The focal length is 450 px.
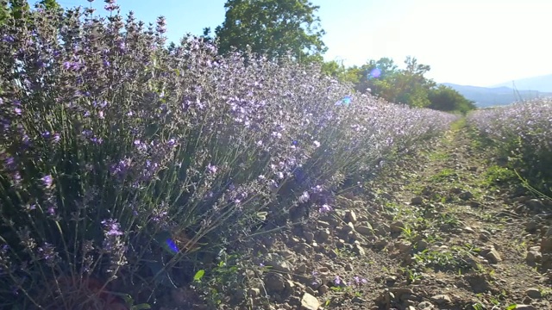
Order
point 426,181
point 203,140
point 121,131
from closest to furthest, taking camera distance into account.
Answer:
point 121,131, point 203,140, point 426,181

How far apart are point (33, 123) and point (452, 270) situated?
2.37 meters

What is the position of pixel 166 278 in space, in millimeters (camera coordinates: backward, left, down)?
(-2070, 506, 574)

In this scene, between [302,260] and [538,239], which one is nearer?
[302,260]

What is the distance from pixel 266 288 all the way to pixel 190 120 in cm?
97

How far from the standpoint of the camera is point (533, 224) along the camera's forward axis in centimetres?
361

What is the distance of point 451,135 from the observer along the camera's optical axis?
14.7 meters

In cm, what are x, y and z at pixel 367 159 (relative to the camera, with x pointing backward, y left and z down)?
(-479, -98, 5)

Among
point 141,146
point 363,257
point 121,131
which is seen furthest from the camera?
point 363,257

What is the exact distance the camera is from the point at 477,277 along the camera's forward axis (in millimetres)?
2502

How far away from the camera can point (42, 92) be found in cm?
177

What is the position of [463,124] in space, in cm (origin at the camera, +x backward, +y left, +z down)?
(-2086, -876, -143)

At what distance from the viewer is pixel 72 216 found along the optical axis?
1.67 metres

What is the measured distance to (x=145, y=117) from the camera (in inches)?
78.2

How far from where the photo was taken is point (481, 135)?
38.9 feet

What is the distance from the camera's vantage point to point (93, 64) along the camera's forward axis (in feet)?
6.10

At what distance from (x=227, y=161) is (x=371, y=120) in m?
2.66

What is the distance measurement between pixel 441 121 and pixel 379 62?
27.4 metres

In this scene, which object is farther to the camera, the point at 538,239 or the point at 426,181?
the point at 426,181

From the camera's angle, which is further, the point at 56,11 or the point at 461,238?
the point at 461,238

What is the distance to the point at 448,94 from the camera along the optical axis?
4372 cm

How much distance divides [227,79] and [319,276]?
1.34 meters

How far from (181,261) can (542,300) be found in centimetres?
183
